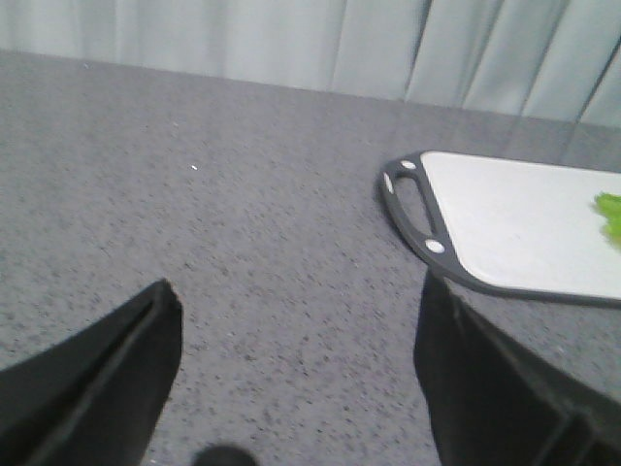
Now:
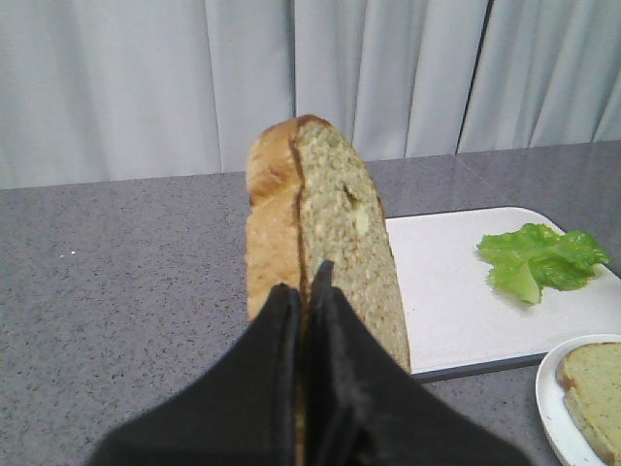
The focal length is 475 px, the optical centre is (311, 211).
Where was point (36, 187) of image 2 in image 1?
[158, 70]
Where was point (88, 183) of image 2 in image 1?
[205, 76]
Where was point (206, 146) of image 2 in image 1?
[321, 60]
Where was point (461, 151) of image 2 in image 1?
[583, 122]
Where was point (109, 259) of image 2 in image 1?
[218, 136]
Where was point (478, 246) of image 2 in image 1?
[595, 199]
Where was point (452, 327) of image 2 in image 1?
[557, 260]
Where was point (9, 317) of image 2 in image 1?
[125, 159]
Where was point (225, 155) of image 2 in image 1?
[337, 74]
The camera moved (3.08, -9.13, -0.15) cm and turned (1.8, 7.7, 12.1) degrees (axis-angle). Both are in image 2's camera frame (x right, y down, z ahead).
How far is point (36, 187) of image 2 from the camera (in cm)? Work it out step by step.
In image 1: (158, 70)
Lens distortion: small
Without the rotation = (158, 70) rotated by (-1.8, -7.7, -12.1) degrees = (59, 122)
Shift in y = 122 - 187 = -65 px
Pixels from centre = 122 - 211 = -89 px
Depth = (focal length * move down - pixels from centre * move ahead) / shift = (475 * (-9.13) - (-89) * (-0.15)) / (-65) = (-4336.75 - 13.35) / (-65) = -4350.1 / (-65) = 66.9 cm
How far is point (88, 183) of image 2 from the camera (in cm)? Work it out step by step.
In image 1: (205, 76)
Lens distortion: small
Without the rotation = (205, 76) rotated by (-1.8, -7.7, -12.1) degrees = (111, 119)
Shift in y = 119 - 183 = -64 px
Pixels from centre = 119 - 211 = -92 px
Depth = (focal length * move down - pixels from centre * move ahead) / shift = (475 * (-9.13) - (-92) * (-0.15)) / (-64) = (-4336.75 - 13.8) / (-64) = -4350.55 / (-64) = 68.0 cm
